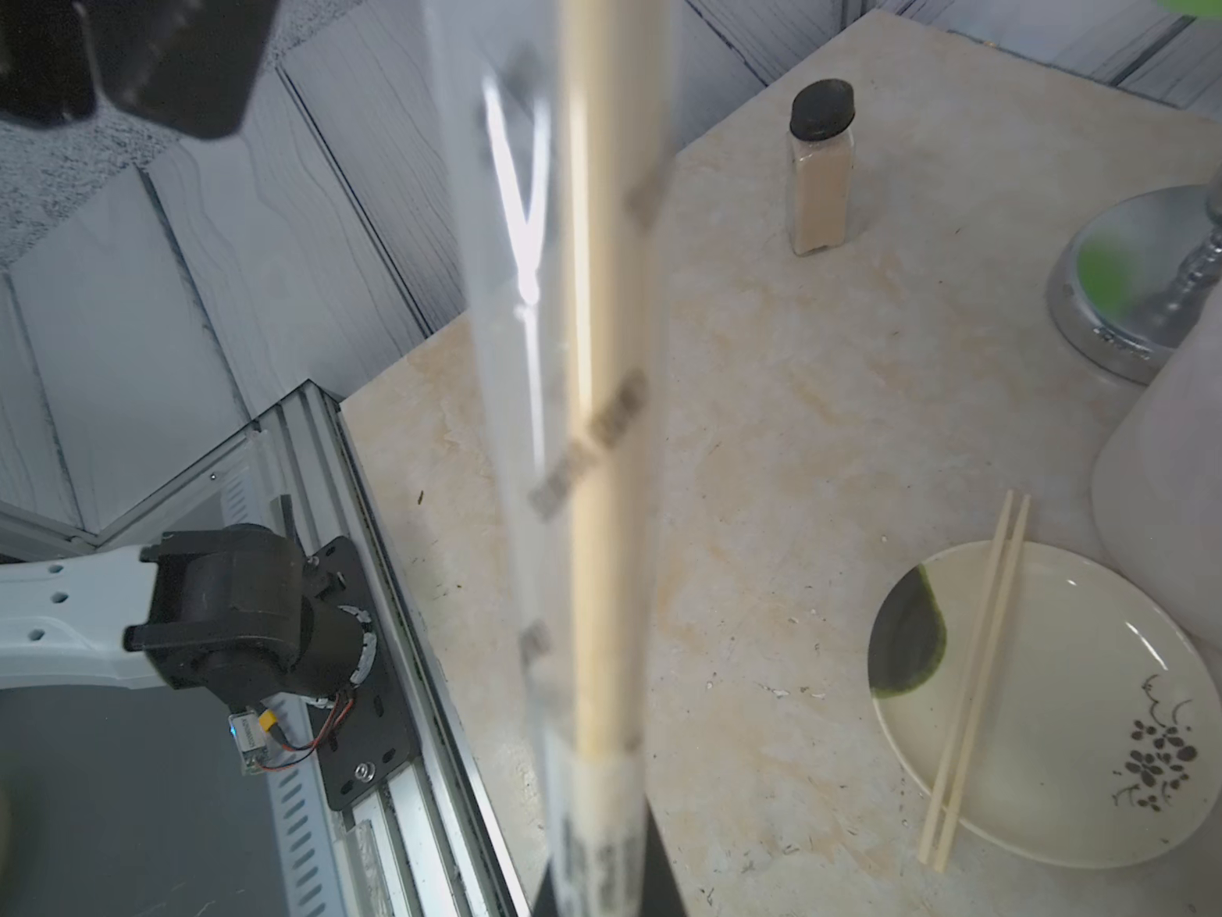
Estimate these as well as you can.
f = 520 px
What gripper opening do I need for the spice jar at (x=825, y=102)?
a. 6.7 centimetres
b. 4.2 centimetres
b
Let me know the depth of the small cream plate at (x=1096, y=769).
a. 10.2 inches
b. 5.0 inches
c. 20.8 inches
a
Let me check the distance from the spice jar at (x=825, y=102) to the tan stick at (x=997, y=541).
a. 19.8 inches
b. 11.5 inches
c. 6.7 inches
b
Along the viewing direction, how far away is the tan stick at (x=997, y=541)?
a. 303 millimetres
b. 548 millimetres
a
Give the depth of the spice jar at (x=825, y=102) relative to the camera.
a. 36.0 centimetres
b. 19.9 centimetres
a
